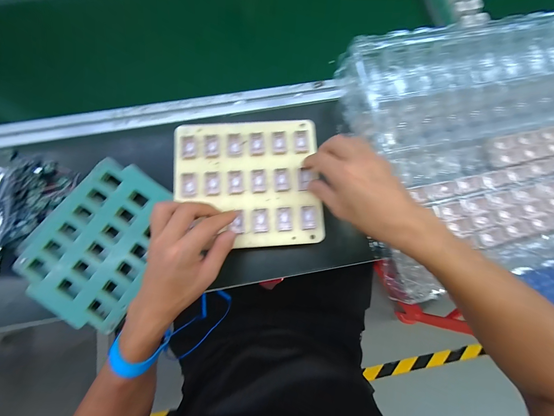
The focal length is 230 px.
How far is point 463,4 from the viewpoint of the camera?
1.459 feet

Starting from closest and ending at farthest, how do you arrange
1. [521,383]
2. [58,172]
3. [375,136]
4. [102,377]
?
[521,383] < [102,377] < [375,136] < [58,172]

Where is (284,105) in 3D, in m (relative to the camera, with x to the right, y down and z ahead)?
(0.013, -0.188, 0.425)

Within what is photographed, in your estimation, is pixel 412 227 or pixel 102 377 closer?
pixel 412 227

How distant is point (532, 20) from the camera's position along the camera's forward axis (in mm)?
368

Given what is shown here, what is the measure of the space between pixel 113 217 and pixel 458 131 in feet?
1.836

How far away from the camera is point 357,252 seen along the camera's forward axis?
0.381m

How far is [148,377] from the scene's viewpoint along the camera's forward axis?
279 millimetres

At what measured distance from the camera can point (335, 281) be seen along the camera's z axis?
50.9 centimetres

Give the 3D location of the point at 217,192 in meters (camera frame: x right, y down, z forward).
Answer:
(-0.082, -0.022, 0.323)

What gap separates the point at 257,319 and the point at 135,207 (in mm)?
303

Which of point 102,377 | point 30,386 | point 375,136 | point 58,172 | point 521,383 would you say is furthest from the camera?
point 30,386

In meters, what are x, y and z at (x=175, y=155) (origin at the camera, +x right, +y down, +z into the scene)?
(-0.142, -0.073, 0.326)

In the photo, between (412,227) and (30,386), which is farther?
(30,386)

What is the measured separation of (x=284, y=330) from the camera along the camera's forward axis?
1.447 ft

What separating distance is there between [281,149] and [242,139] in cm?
5.7

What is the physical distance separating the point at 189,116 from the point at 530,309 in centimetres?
50.3

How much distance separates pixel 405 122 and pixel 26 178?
0.602 metres

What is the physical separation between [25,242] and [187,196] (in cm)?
27.2

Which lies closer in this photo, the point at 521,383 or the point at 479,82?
the point at 521,383

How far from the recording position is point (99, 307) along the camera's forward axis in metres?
0.352

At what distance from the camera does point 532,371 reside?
206mm

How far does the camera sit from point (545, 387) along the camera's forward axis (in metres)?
0.203
